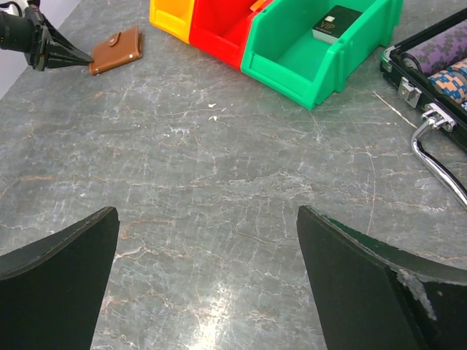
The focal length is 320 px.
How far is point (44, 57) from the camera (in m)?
0.540
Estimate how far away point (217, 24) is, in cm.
49.4
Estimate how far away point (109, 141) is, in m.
0.490
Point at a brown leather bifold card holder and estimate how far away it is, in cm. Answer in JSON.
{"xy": [115, 51], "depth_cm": 58.3}
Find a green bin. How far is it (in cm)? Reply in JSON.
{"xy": [303, 65], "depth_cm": 42.6}
